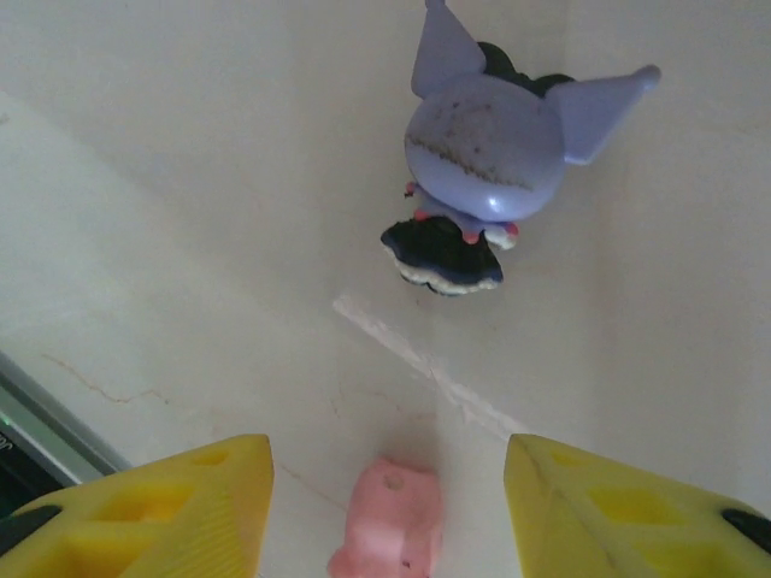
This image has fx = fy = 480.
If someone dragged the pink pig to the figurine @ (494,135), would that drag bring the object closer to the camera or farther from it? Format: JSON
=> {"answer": "closer"}
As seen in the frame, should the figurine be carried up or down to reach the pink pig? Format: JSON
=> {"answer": "down"}
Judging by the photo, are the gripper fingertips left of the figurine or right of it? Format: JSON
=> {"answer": "left"}
